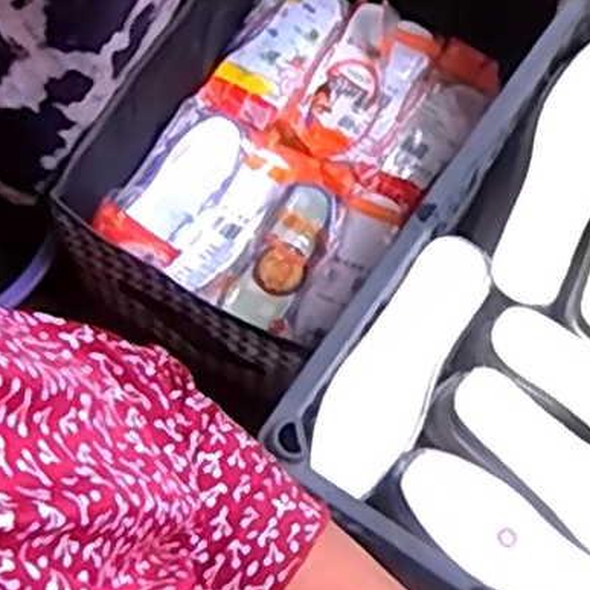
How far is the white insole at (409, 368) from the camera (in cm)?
72.5
